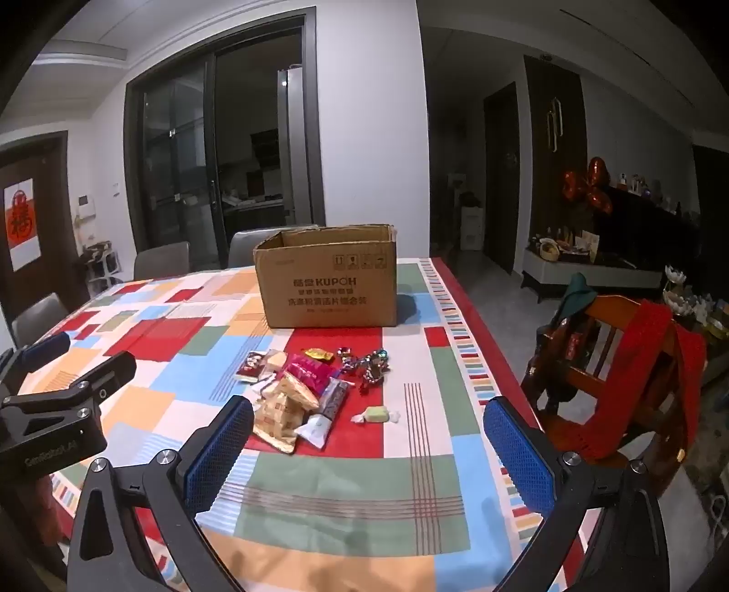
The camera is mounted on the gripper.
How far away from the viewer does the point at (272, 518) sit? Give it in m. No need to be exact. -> Along the camera's viewing axis, the point at (272, 518) is 0.19 metres out.
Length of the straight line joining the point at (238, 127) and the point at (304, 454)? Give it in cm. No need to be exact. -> Between the point at (238, 127) and the point at (304, 454), the distance is 419 centimetres.
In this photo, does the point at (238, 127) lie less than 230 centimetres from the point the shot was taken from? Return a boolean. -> False
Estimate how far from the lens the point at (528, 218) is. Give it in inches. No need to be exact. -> The point at (528, 218) has a depth from the camera of 87 inches.
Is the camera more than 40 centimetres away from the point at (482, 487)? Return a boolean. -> False
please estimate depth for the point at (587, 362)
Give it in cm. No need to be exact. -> Along the camera's viewing axis, the point at (587, 362) is 51 centimetres out.
